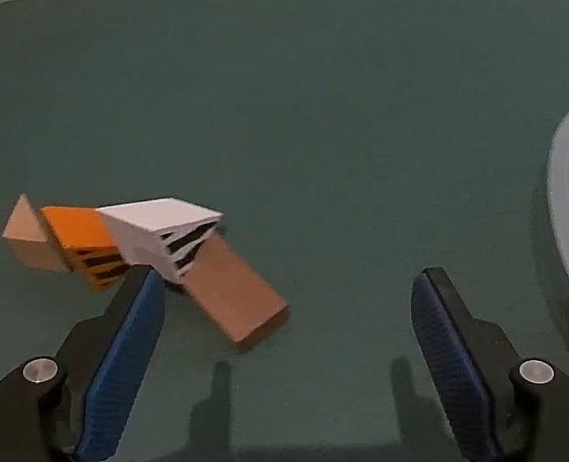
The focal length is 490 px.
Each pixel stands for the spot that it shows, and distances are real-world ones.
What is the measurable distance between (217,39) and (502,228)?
0.796 ft

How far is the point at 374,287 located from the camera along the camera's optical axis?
0.710 feet

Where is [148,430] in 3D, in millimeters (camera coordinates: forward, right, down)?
(184, -55, 84)

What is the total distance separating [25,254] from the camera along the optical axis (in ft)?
0.722

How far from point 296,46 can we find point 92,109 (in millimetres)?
150

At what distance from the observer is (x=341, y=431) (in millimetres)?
181

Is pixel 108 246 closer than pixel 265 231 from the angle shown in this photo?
Yes

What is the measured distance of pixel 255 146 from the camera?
0.273 metres

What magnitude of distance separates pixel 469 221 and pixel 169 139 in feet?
0.579

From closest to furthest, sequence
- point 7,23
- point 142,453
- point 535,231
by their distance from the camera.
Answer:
1. point 142,453
2. point 535,231
3. point 7,23

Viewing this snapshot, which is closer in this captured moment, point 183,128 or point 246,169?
point 246,169

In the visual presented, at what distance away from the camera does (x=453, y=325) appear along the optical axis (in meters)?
0.092

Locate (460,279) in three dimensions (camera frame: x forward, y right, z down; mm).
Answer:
(215, 81, 24)

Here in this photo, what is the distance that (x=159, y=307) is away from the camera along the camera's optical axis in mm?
113

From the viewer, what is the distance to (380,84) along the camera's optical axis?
299 mm

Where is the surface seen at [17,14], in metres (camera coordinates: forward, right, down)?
(0.404, -0.273, -0.208)

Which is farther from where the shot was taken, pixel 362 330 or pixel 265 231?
pixel 265 231

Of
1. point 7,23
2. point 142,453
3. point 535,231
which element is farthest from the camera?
point 7,23

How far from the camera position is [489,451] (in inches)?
2.66

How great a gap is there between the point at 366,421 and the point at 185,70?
0.836ft

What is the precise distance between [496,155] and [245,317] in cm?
16.7

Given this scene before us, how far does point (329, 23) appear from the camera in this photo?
34.4 cm

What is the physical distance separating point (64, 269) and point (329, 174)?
0.147 metres
